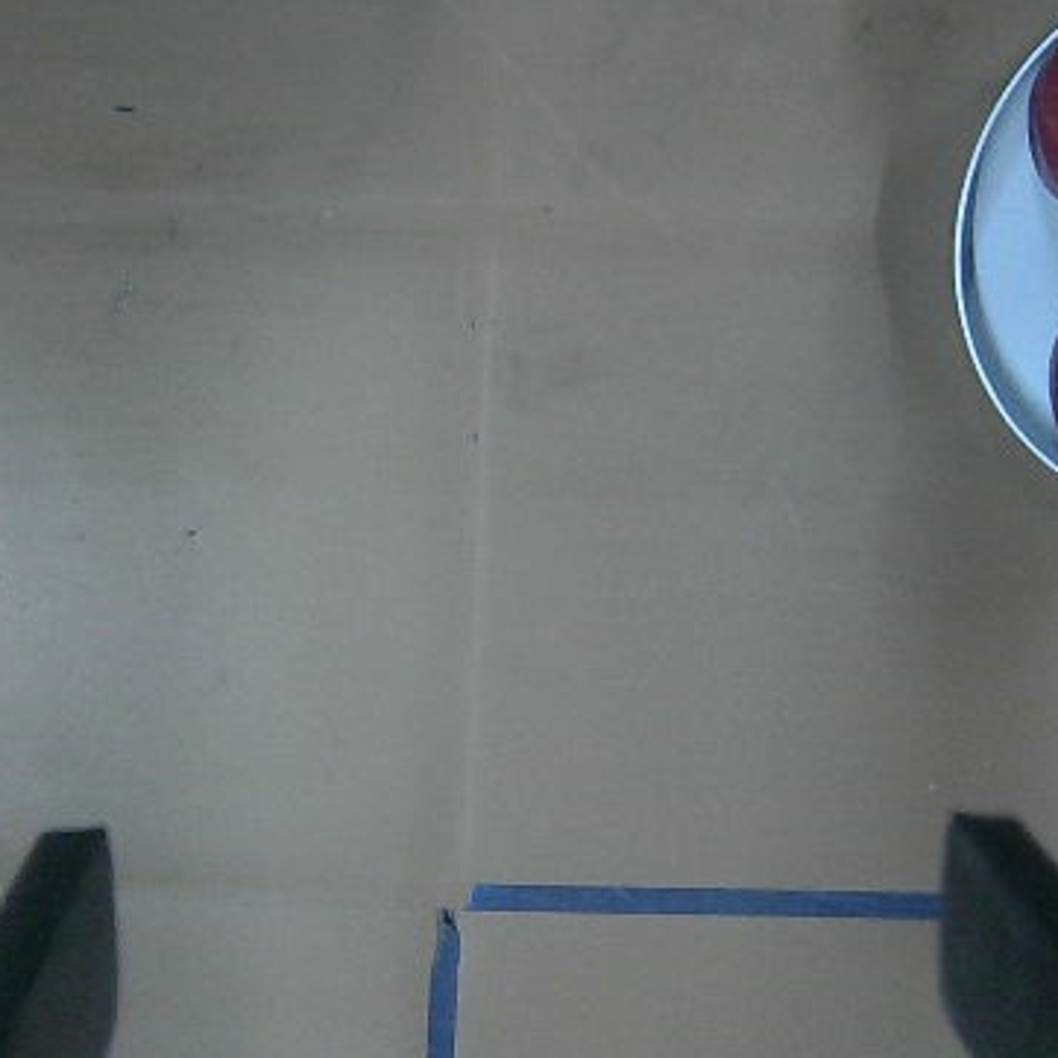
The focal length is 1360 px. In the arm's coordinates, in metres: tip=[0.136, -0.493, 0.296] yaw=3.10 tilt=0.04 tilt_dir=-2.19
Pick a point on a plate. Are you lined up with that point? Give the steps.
Plate: pixel (1030, 253)
Where the gripper would land: (443, 481)
Error right in the picture ≈ 0.190 m
Error up in the picture ≈ 0.071 m
Picture right, in the arm's axes = (cos(yaw), sin(yaw)) = (cos(3.10), sin(3.10)) = (-0.999, 0.042)
Picture up, in the arm's axes = (-sin(yaw), cos(yaw)) = (-0.042, -0.999)
Move = error right · picture right + error up · picture up = 0.190 · (-0.999, 0.042) + 0.071 · (-0.042, -0.999) = (-0.193, -0.063) m
Goal = tip + move = (0.136, -0.493) + (-0.193, -0.063) = (-0.057, -0.556) m
Distance to move = √((-0.193)² + (-0.063)²) = 0.203 m
Lined up (within 0.02 m)? 0.203 ≥ 0.02, so no
